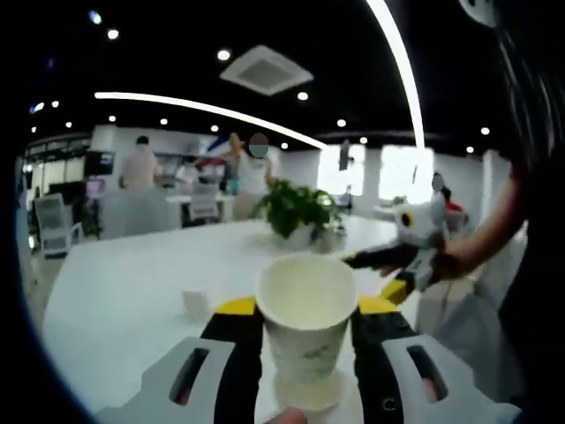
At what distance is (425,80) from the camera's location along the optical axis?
1864mm

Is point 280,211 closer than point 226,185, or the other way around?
point 280,211

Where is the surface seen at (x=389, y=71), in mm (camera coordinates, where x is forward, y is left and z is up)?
(1988, -1334, 2213)

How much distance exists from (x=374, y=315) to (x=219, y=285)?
497 millimetres

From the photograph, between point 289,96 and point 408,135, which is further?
point 408,135

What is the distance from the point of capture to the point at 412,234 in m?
0.241

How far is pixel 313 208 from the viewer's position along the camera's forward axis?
0.795 m

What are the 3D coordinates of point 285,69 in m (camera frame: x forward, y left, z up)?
(1.765, 0.202, 1.804)

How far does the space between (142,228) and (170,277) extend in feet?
1.964

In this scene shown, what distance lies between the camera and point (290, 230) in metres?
0.813

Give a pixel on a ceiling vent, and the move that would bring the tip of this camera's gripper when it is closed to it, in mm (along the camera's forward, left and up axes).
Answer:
[265, 71], offset (1671, 459, 1879)

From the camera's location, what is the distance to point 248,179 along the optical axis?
69.10 inches

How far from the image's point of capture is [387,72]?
203.4cm

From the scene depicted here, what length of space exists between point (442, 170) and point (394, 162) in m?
1.508

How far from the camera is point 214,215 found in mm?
2827

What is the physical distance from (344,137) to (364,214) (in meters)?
2.426

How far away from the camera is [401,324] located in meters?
0.067

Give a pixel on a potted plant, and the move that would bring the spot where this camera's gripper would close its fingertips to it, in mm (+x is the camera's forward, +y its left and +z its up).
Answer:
(296, 212), offset (657, 22, 71)

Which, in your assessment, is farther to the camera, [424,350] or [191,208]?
[191,208]
